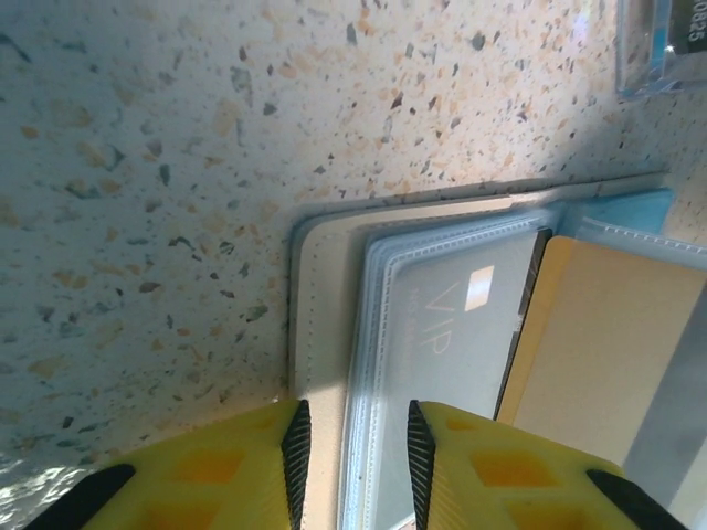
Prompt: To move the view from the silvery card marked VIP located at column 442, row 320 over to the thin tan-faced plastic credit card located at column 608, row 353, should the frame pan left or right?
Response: Right

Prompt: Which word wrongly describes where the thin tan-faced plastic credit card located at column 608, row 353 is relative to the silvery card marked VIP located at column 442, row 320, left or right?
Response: Left

